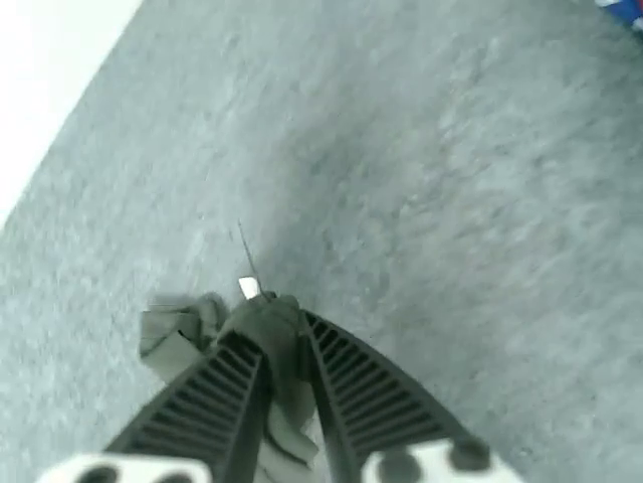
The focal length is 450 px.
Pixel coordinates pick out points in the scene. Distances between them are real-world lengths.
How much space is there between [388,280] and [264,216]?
9.6cm

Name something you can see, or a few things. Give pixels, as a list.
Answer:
- dark shirt (176, 326)

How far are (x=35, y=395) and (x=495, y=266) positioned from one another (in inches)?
13.67

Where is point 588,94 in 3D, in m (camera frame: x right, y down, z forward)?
(0.160, -0.088, 0.270)

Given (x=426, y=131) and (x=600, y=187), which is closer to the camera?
(x=600, y=187)

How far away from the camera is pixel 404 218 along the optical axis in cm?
29.0

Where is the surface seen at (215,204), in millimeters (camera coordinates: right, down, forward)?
(-75, -27, 328)

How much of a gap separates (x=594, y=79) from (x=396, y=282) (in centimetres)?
16.8

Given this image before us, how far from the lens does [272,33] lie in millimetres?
335

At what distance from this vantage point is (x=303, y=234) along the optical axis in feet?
1.006

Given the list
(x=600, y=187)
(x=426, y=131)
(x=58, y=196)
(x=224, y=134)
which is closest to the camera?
(x=600, y=187)

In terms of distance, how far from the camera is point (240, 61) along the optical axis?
339 millimetres

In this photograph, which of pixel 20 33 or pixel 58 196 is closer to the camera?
pixel 20 33

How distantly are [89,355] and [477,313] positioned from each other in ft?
0.910

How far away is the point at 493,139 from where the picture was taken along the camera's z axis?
0.281m

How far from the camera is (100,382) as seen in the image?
1.094ft

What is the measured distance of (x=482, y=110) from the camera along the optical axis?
0.937ft

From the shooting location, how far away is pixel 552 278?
0.861 ft
